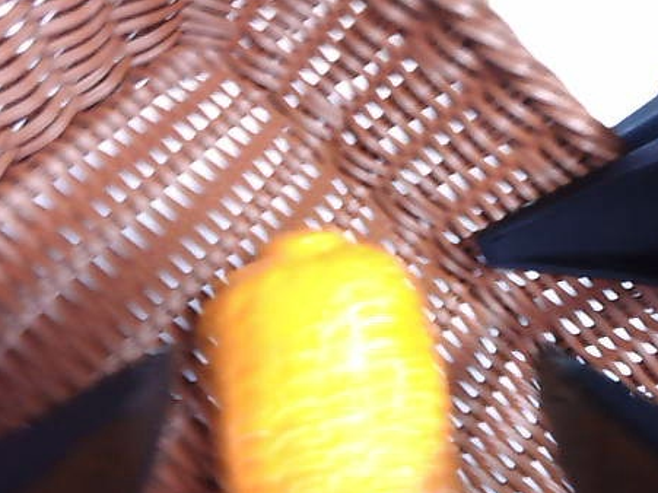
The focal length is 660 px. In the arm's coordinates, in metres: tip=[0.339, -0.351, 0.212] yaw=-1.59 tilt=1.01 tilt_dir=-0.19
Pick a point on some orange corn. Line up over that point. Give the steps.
Orange corn: at (333, 436)
Spot straight below the gripper: (318, 427)
Gap right in the picture: about 0.003 m
Gap up in the picture: about -0.002 m
Picture right, in the arm's axes = (cos(yaw), sin(yaw)) = (cos(-1.59), sin(-1.59)) = (-0.019, -1.000)
Picture up, in the arm's axes = (-sin(yaw), cos(yaw)) = (1.000, -0.019)
Move = gap right * picture right + gap up * picture up = 0.003 * (-0.019, -1.000) + (-0.002) * (1.000, -0.019) = (-0.002, -0.003) m
Target = tip + move = (0.339, -0.351) + (-0.002, -0.003) = (0.337, -0.354) m
Distance to move = sqrt((-0.002)^2 + (-0.003)^2) = 0.004 m
Lined up to begin with (within 0.02 m)? 0.004 < 0.02, so yes
